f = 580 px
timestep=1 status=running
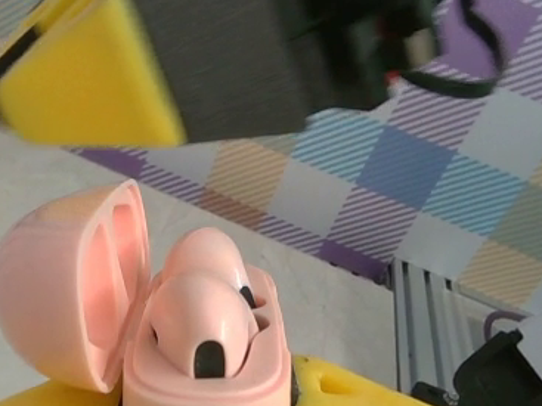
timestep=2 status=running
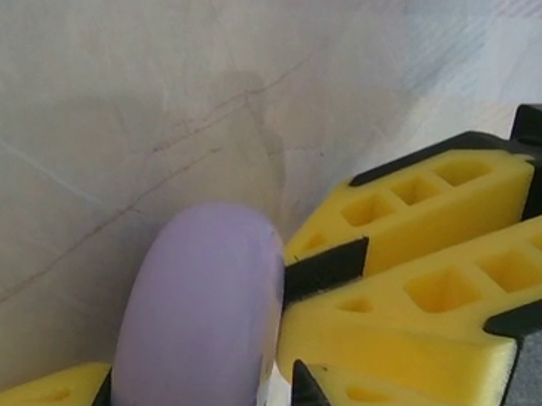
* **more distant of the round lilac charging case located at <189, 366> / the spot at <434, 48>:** the spot at <434, 48>
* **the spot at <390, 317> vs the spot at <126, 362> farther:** the spot at <390, 317>
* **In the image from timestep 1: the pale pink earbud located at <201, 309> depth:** 0.065 meters
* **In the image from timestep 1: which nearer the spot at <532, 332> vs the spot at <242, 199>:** the spot at <532, 332>
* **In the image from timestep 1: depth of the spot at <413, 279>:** 0.758 meters
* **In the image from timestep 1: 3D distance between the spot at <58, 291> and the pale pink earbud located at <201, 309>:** 0.016 meters
